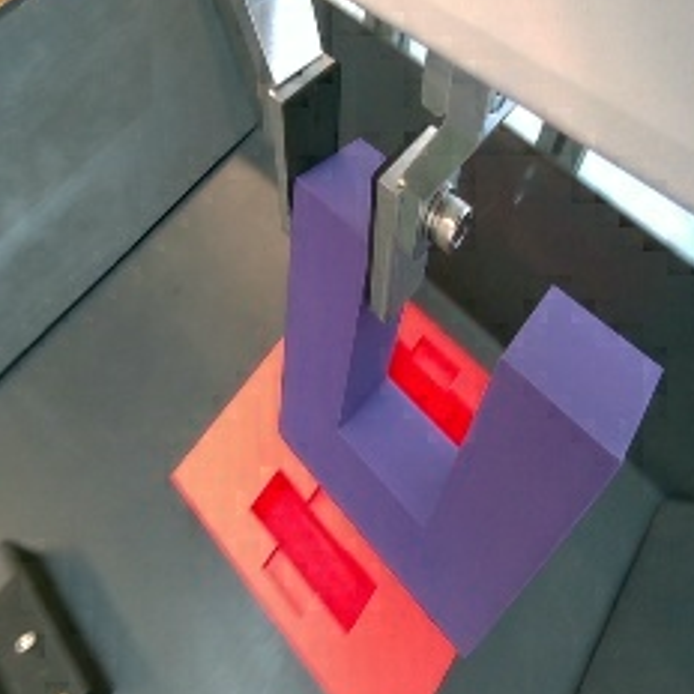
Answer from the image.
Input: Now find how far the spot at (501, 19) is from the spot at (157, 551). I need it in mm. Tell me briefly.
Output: 422 mm or so.
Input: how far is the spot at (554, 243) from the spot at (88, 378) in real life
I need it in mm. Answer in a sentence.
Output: I'd say 455 mm.
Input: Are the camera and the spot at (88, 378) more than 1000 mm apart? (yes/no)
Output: No.
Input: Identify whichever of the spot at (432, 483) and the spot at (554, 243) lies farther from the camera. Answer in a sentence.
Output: The farther one is the spot at (554, 243).
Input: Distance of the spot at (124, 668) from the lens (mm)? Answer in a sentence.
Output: That's 370 mm.
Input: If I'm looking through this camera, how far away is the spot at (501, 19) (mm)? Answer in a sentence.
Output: It's 69 mm away.
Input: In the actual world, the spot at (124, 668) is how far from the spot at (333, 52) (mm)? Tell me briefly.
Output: Best guess: 465 mm.
